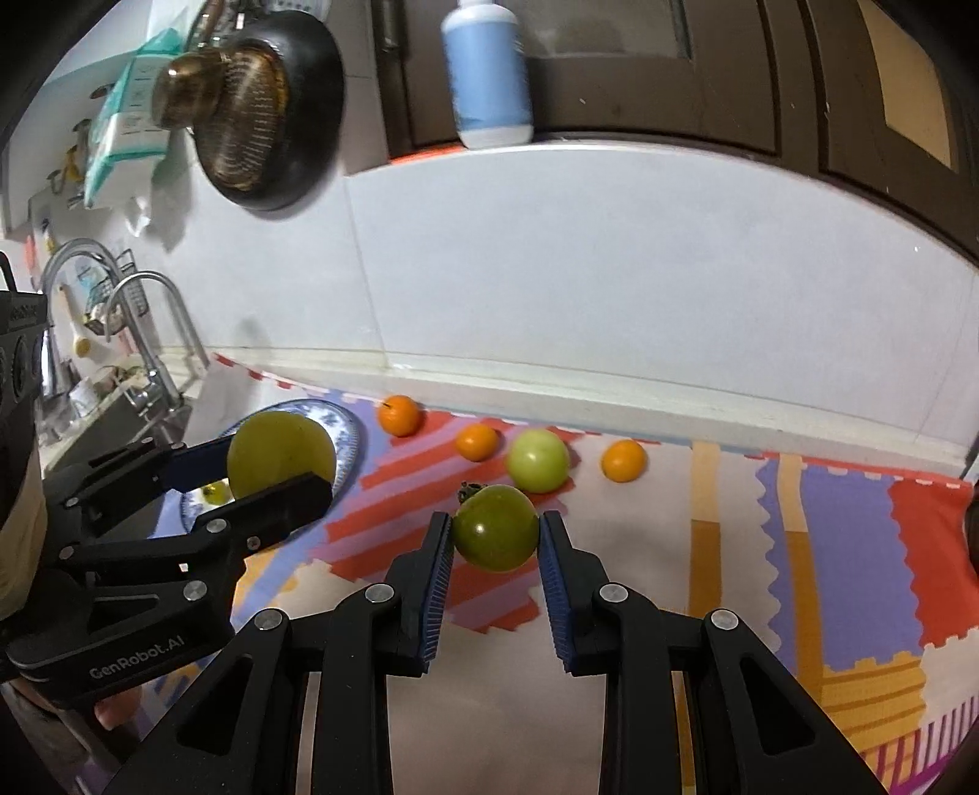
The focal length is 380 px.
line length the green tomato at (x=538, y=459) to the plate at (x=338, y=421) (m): 0.23
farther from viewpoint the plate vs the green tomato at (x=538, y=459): plate
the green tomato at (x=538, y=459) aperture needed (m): 0.05
